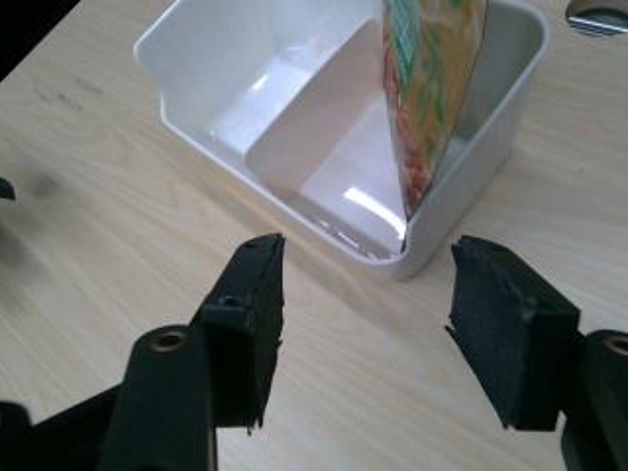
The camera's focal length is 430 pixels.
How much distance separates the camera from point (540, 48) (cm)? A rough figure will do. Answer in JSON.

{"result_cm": 19}

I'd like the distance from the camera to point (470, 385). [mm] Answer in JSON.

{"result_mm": 226}

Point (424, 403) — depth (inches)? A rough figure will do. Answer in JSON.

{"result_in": 9}

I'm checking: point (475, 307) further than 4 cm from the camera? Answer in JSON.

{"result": true}

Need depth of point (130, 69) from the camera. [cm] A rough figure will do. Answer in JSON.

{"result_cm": 44}

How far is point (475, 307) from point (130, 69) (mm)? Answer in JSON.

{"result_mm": 451}

